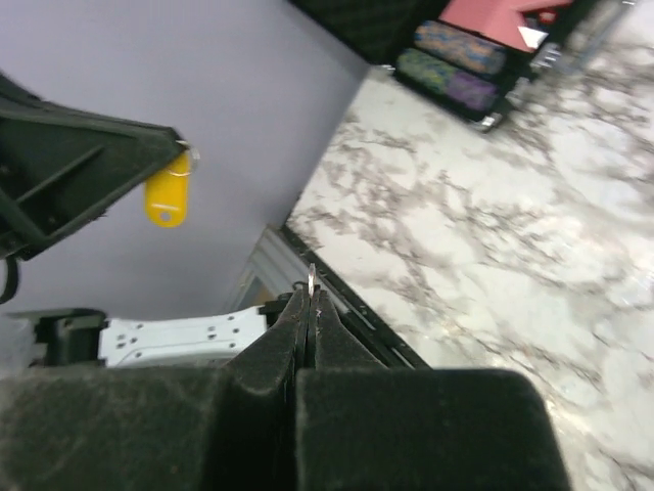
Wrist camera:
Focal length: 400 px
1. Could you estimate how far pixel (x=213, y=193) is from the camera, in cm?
71.0 centimeters or so.
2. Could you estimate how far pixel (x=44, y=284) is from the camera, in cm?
63.2 centimeters or so.
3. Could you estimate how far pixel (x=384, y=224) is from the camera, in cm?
61.0 centimeters or so.
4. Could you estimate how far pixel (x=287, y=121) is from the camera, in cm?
71.4 centimeters or so.
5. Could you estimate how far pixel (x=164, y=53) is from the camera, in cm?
55.5 centimeters or so.
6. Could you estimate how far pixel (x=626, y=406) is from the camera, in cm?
36.8 centimeters or so.
